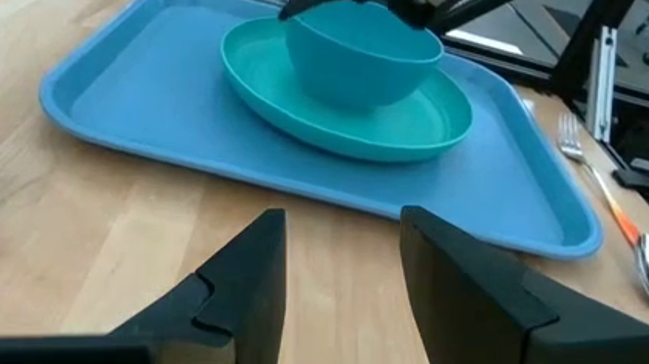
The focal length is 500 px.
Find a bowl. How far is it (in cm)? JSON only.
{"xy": [362, 56], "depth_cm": 41.3}
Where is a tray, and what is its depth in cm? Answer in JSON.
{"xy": [139, 94], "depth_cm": 43.3}
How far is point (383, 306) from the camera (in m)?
0.309
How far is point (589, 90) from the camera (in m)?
0.643
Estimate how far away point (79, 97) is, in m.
0.407
